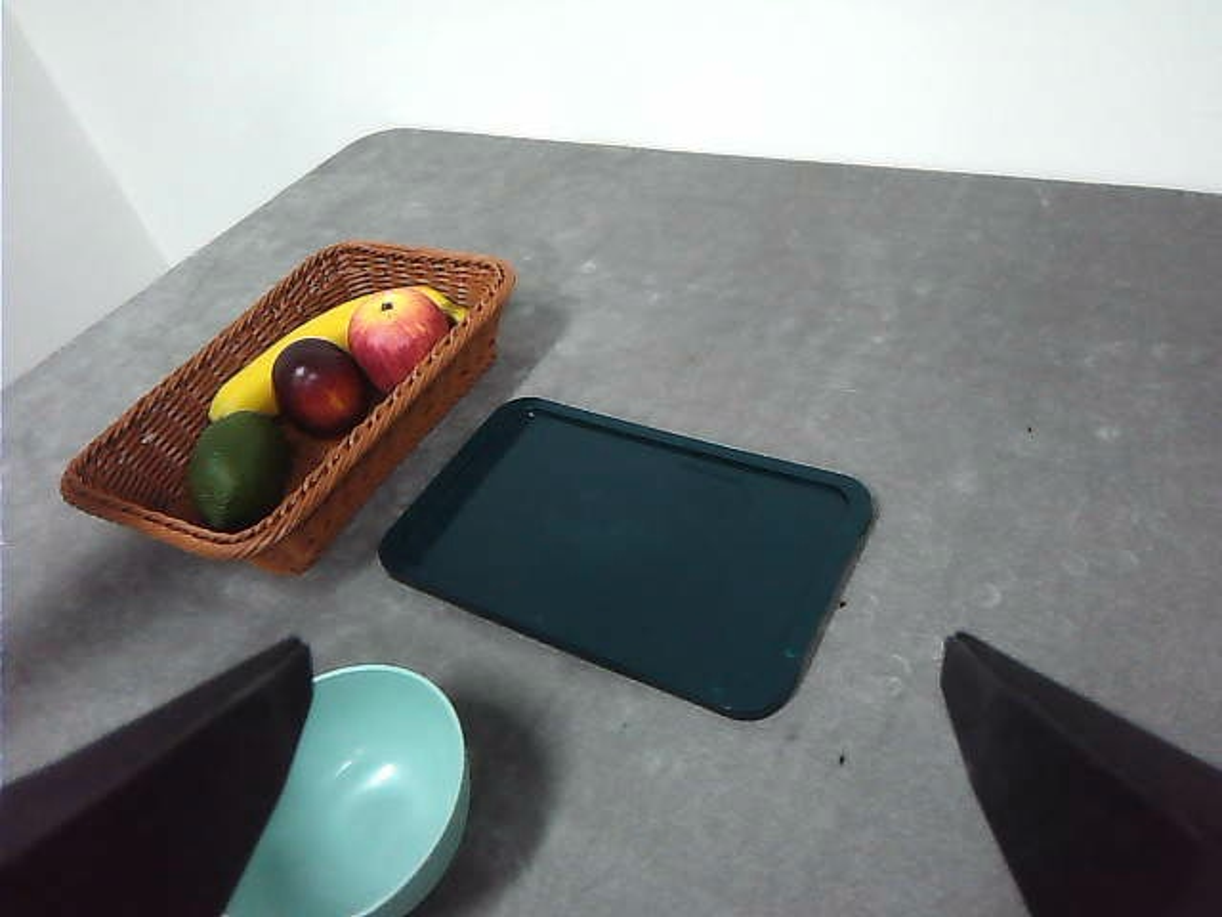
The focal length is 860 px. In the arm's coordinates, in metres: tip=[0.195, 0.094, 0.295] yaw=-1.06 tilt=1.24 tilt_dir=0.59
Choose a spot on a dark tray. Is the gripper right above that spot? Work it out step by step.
Dark tray: at (631, 551)
Spot straight below the gripper: below the picture
Gap right in the picture: about -0.054 m
Gap up in the picture: about 0.263 m
Picture right, in the arm's axes = (cos(yaw), sin(yaw)) = (cos(-1.06), sin(-1.06)) = (0.489, -0.872)
Picture up, in the arm's axes = (-sin(yaw), cos(yaw)) = (0.872, 0.489)
Move = gap right * picture right + gap up * picture up = -0.054 * (0.489, -0.872) + 0.263 * (0.872, 0.489) = (0.203, 0.176) m
New position = tip + move = (0.195, 0.094) + (0.203, 0.176) = (0.398, 0.270) m
Distance to move = sqrt(0.203^2 + 0.176^2) = 0.269 m
Lined up (within 0.02 m)? 0.269 >= 0.02, so no
